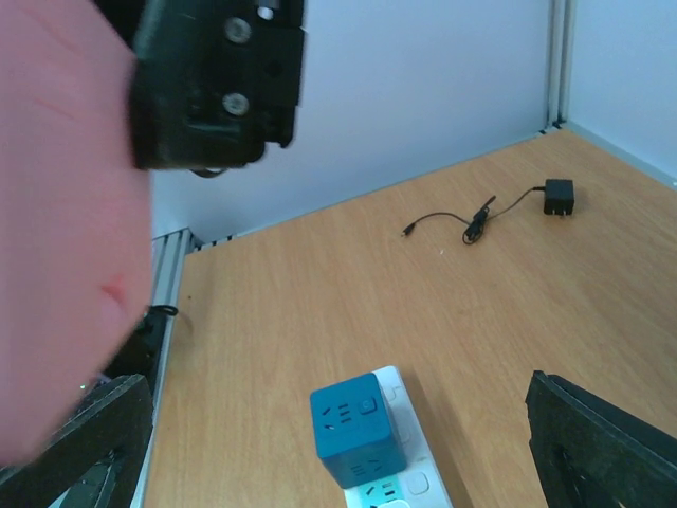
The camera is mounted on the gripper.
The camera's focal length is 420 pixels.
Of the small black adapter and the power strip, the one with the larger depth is the small black adapter.
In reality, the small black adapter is 1.3 inches wide.
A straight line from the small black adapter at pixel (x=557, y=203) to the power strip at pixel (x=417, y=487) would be 15.9 inches long.
